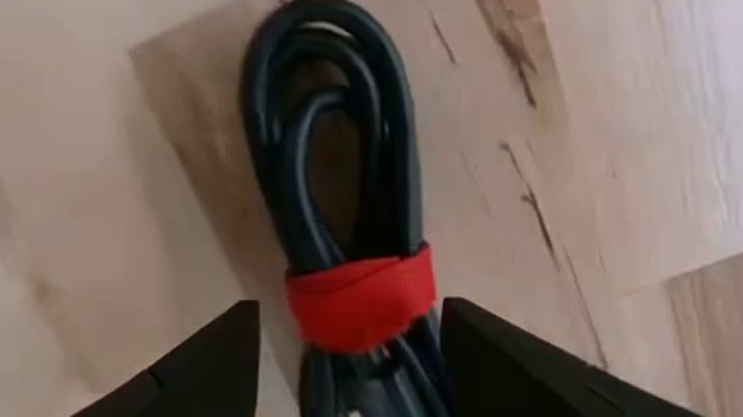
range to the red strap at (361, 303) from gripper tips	0.003 m
